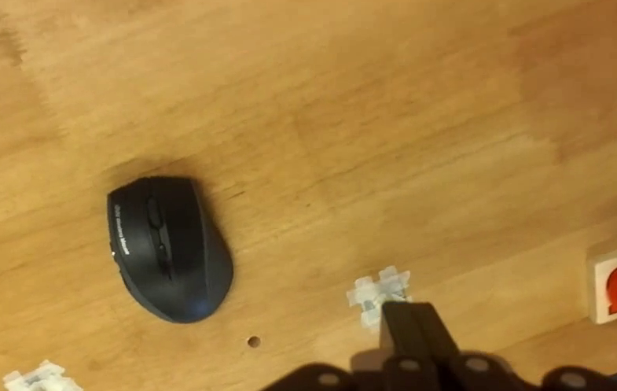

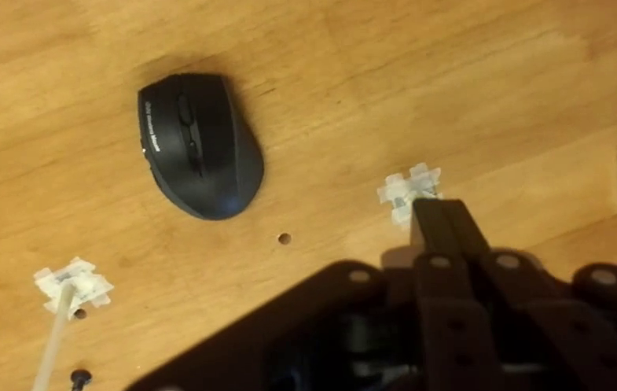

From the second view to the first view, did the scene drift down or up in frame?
down
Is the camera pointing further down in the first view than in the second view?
no
